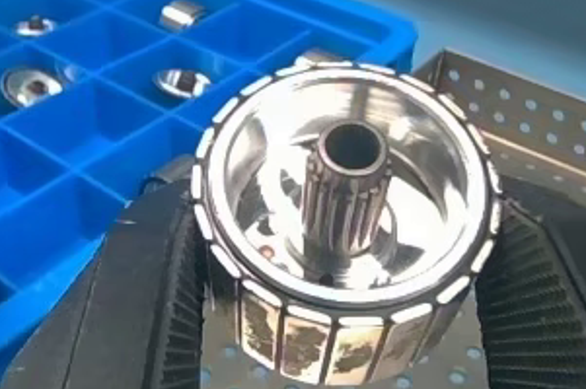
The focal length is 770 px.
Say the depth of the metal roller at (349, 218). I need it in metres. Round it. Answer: approximately 0.08 m
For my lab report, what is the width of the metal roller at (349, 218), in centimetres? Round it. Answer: approximately 3 cm
